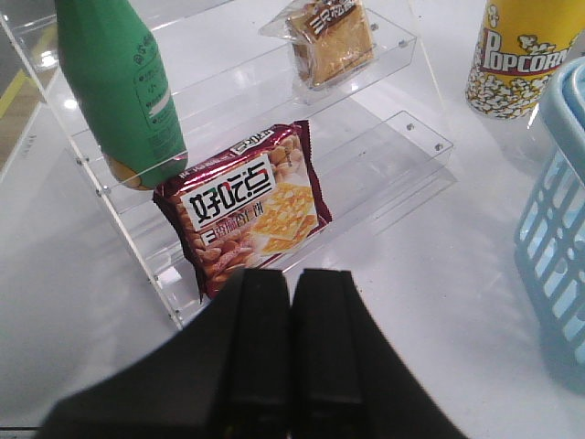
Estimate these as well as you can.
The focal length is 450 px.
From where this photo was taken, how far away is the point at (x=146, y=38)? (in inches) 11.9 in
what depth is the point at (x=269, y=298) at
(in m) 0.100 m
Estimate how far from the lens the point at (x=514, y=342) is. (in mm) 389 mm
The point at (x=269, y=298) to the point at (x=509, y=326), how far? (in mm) 367 mm
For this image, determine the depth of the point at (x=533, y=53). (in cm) 48.7 cm
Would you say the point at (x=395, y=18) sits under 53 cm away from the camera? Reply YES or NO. NO
